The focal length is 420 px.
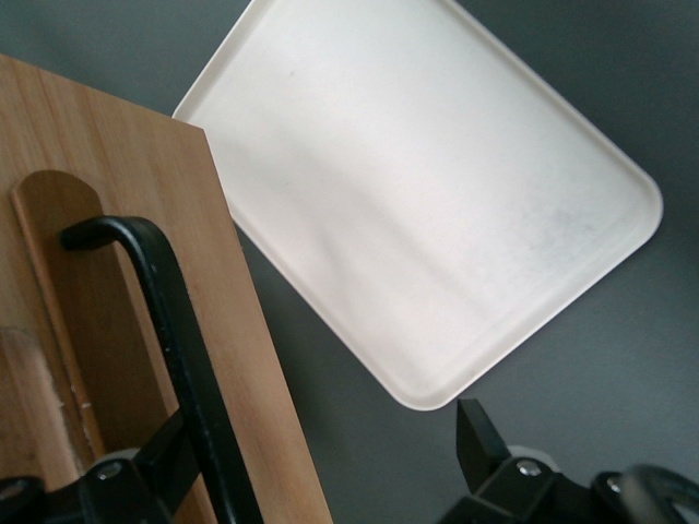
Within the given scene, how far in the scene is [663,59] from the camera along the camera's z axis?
0.304 meters

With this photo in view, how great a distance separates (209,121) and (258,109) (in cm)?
5.7

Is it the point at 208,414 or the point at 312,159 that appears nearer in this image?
the point at 208,414

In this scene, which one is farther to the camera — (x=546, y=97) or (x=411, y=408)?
(x=411, y=408)

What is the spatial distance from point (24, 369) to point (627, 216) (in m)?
0.372

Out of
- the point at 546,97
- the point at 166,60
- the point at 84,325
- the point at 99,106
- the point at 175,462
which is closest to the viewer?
the point at 175,462

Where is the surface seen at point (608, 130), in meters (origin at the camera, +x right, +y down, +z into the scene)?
(0.195, -0.101, 0.319)

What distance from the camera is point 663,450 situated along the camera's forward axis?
0.332 meters

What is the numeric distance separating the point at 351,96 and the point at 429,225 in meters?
0.135

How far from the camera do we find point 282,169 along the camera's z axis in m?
0.402

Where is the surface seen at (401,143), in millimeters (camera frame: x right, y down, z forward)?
(41, -104, 367)

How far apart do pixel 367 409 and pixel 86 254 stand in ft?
1.034

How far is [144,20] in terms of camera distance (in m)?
0.431

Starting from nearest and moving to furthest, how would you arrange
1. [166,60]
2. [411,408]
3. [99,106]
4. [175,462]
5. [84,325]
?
[175,462] < [84,325] < [99,106] < [411,408] < [166,60]

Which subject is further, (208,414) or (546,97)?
(546,97)

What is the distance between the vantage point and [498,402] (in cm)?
36.7

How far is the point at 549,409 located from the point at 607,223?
0.531ft

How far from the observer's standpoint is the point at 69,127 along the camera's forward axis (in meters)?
0.164

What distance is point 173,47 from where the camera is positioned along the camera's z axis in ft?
1.394

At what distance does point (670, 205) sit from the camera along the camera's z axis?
313 millimetres

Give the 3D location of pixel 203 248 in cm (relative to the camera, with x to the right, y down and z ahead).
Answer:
(-7.4, -0.7, 20.7)

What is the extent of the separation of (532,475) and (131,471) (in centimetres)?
9.2

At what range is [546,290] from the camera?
344mm
